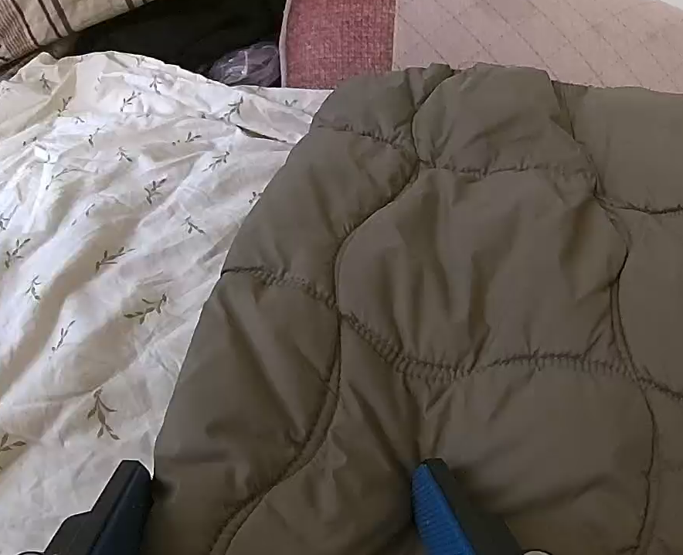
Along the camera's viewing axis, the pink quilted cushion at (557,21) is 33 centimetres out.
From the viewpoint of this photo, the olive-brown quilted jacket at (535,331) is 13 centimetres away.
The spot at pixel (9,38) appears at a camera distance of 35 centimetres.
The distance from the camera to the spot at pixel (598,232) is 15 centimetres.
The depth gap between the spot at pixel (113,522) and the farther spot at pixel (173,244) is 19 centimetres.
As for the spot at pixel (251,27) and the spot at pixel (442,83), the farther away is the spot at pixel (251,27).
